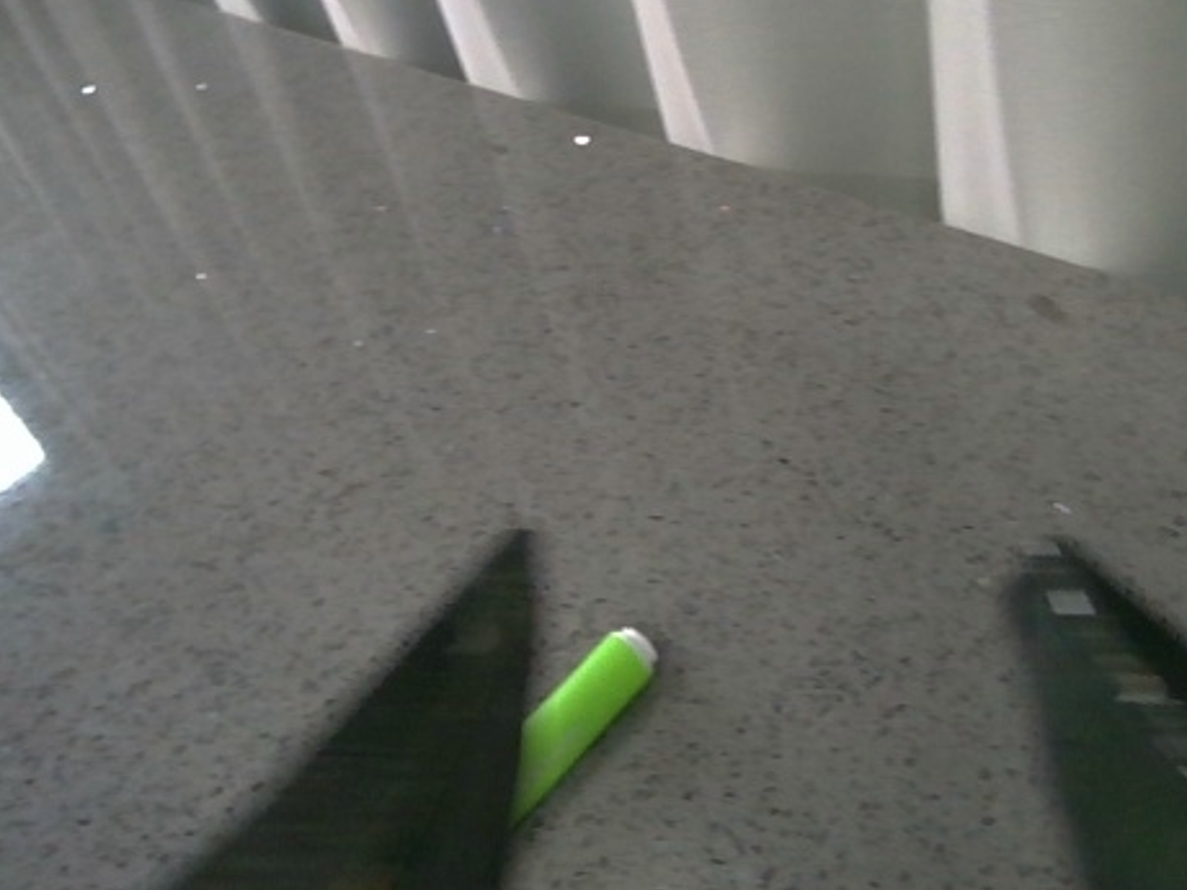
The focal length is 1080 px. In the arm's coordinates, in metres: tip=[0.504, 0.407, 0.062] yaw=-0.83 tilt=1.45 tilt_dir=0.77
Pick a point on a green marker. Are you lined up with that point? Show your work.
Green marker: pixel (610, 677)
Spot straight below the gripper: below the picture
Gap right in the picture ≈ -0.072 m
Gap up in the picture ≈ 0.102 m
Picture right, in the arm's axes = (cos(yaw), sin(yaw)) = (cos(-0.83), sin(-0.83)) = (0.675, -0.738)
Picture up, in the arm's axes = (-sin(yaw), cos(yaw)) = (0.738, 0.675)
Move = gap right * picture right + gap up * picture up = -0.072 * (0.675, -0.738) + 0.102 * (0.738, 0.675) = (0.027, 0.122) m
Target = tip + move = (0.504, 0.407) + (0.027, 0.122) = (0.531, 0.529) m
Distance to move = sqrt(0.027^2 + 0.122^2) = 0.125 m
Lined up (within 0.02 m)? 0.125 >= 0.02, so no
